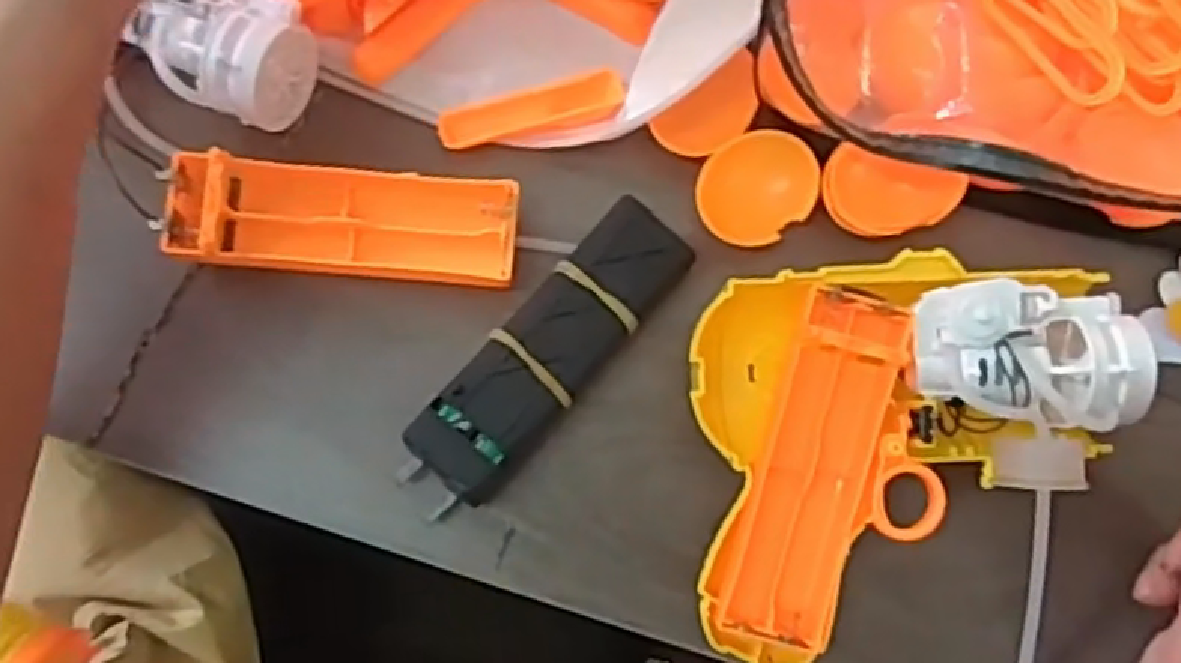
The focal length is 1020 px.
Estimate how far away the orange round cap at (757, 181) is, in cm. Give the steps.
Endpoints: (693, 188), (821, 188)
True size ~ 4.3 cm
Size in pixels = 821 - 693 = 128 px
Depth = focal length * true size / size in pixels = 1020 * 4.3 / 128 = 34.3 cm
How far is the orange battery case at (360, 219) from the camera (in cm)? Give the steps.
Endpoints: (163, 203), (517, 241)
True size ~ 11.5 cm
Size in pixels = sqrt((517 - 163)**2 + (241 - 203)**2) = 356 px
Depth = focal length * true size / size in pixels = 1020 * 11.5 / 356 = 32.9 cm
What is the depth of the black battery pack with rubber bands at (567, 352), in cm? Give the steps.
Endpoints: (663, 223), (435, 480)
True size ~ 11.2 cm
Size in pixels = sqrt((663 - 435)**2 + (480 - 223)**2) = 344 px
Depth = focal length * true size / size in pixels = 1020 * 11.2 / 344 = 33.2 cm
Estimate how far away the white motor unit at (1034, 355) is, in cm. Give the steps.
Endpoints: (911, 336), (1159, 372)
True size ~ 7.9 cm
Size in pixels = sqrt((1159 - 911)**2 + (372 - 336)**2) = 251 px
Depth = focal length * true size / size in pixels = 1020 * 7.9 / 251 = 32.1 cm
